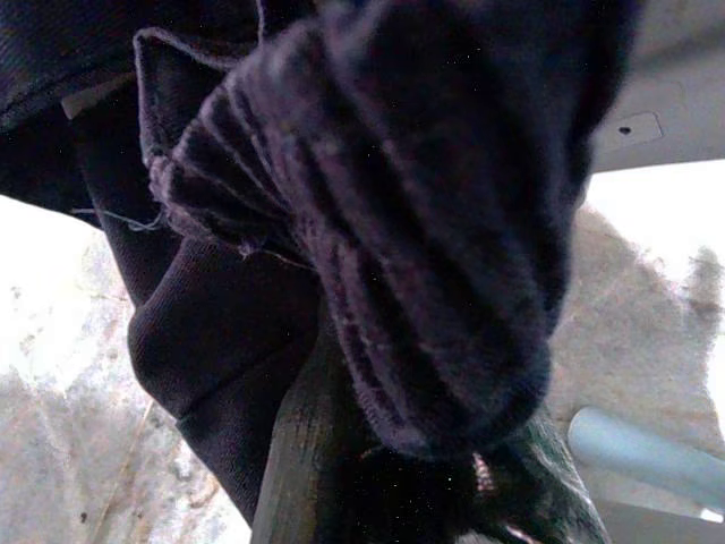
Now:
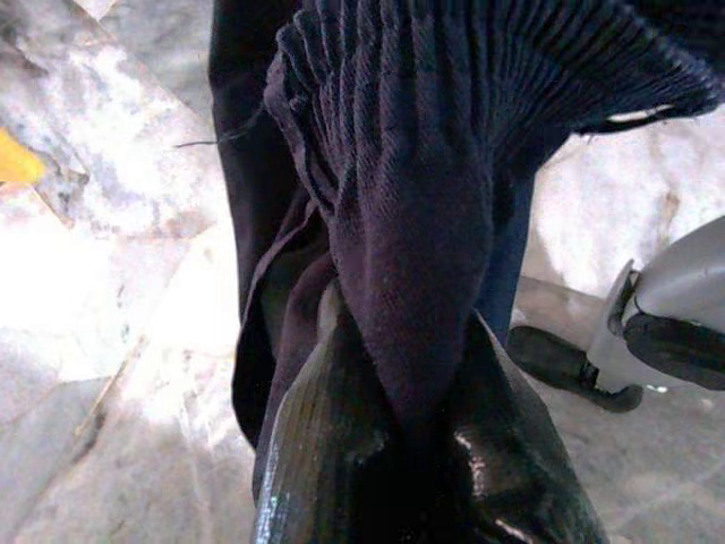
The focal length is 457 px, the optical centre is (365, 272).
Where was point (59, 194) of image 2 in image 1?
out of view
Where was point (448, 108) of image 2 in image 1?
moved
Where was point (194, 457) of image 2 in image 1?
[38, 399]
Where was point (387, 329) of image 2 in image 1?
moved
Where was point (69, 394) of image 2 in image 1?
out of view
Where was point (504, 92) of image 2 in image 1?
on the gripper
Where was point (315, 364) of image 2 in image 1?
on the gripper
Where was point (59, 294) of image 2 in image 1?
out of view
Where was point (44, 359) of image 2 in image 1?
out of view
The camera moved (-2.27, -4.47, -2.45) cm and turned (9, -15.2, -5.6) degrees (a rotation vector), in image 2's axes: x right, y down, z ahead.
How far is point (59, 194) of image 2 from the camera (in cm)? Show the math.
Same point in image 1: out of view, so can't triangulate
Estimated depth ≈ 78.9 cm
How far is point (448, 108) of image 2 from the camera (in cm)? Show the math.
Same point in image 1: it moved, so can't triangulate
Estimated depth ≈ 6.3 cm
